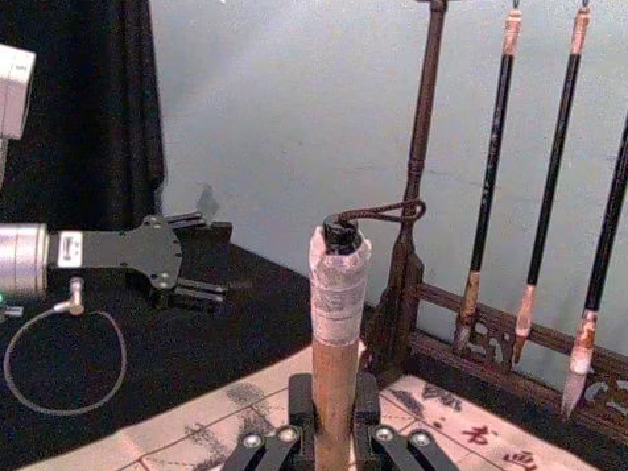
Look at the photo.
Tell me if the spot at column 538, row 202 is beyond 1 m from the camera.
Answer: No
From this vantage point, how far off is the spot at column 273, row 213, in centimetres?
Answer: The camera is 76.9 cm from the spot at column 273, row 213.
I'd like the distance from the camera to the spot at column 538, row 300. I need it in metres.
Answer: Maybe 0.498 m.
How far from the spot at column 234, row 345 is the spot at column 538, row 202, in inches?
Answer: That's roughly 13.0 in.
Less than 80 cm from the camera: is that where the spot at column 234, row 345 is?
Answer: Yes
